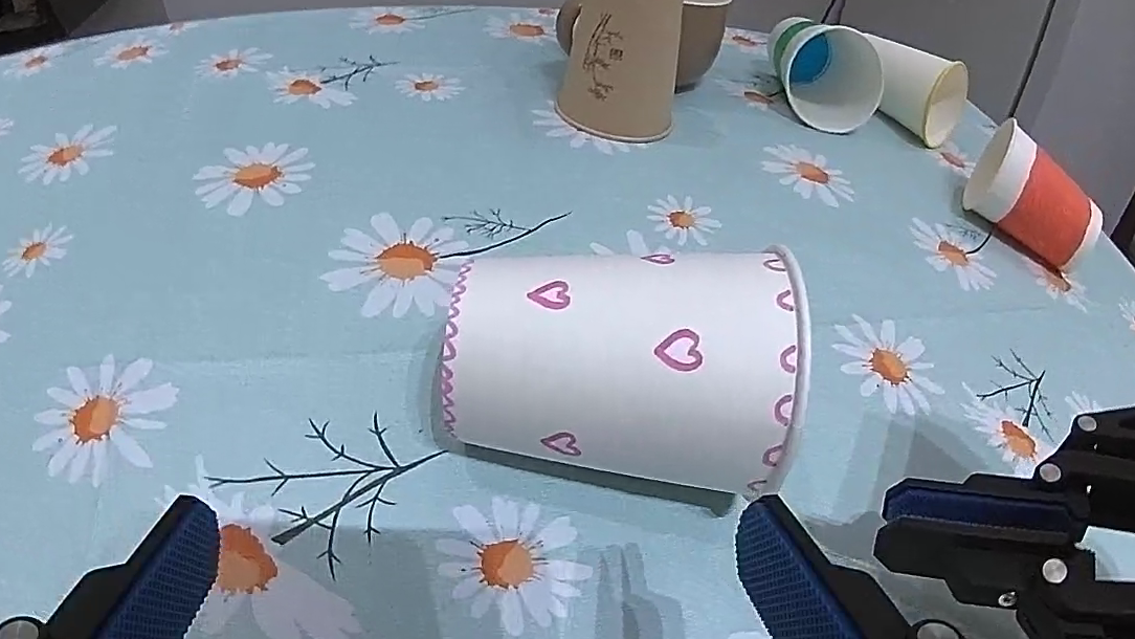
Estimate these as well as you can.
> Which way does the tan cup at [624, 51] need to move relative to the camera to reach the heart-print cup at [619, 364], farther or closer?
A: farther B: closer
B: closer
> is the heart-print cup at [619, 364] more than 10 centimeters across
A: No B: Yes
A: No
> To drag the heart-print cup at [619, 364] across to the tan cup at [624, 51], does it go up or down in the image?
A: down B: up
B: up
